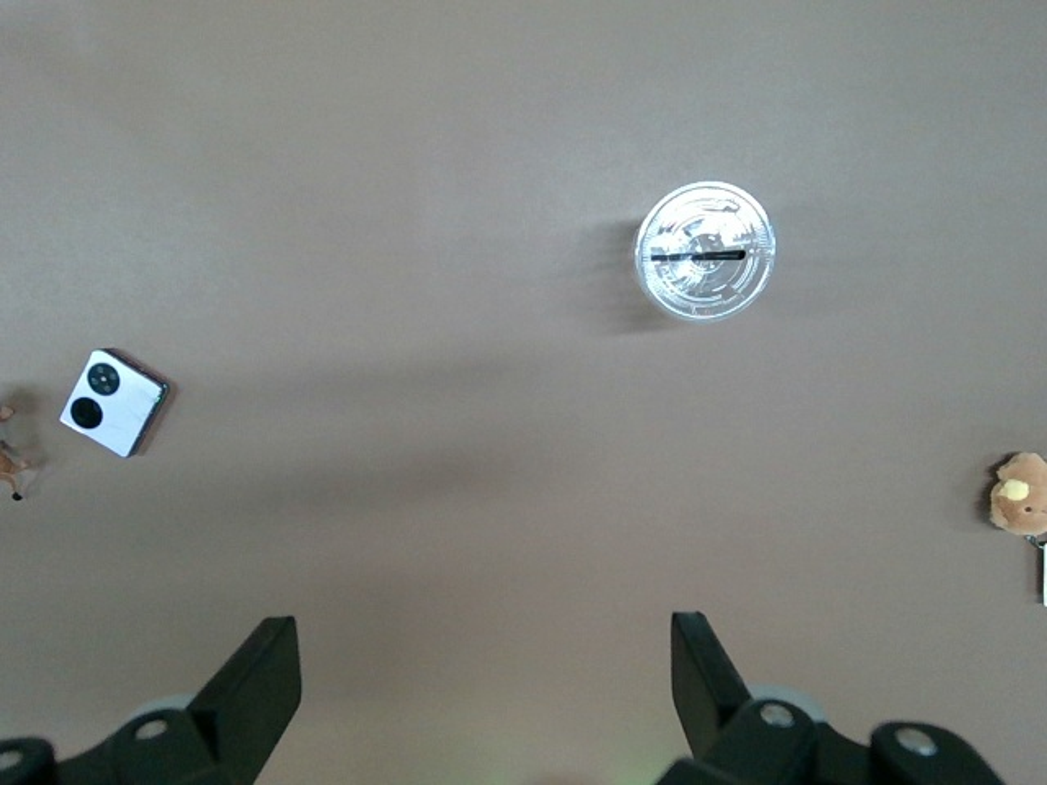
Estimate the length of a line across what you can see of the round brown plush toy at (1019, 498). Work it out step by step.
Physical size ≈ 7.6 cm
Edge pixels: (1019, 453), (1019, 533)
Apparent size = 533 − 453 = 80 px
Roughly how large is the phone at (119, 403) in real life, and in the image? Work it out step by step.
Physical size ≈ 7.9 cm
Edge pixels: (77, 380), (153, 423)
Apparent size = √((153 − 77)² + (423 − 380)²) = 87 px
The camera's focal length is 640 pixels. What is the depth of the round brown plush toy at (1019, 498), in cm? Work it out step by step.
Depth = focal length × physical size ÷ apparent size = 640 × 7.6 ÷ 80 = 60.8 cm
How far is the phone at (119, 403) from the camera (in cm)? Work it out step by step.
Depth = focal length × physical size ÷ apparent size = 640 × 7.9 ÷ 87 = 58.1 cm
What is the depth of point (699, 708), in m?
0.125
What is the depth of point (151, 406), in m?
0.602
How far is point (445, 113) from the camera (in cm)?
56.3
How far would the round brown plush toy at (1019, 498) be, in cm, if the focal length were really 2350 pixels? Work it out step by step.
Depth = focal length × physical size ÷ apparent size = 2350 × 7.6 ÷ 80 = 223.2 cm
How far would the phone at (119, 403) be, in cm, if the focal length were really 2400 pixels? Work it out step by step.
Depth = focal length × physical size ÷ apparent size = 2400 × 7.9 ÷ 87 = 217.9 cm
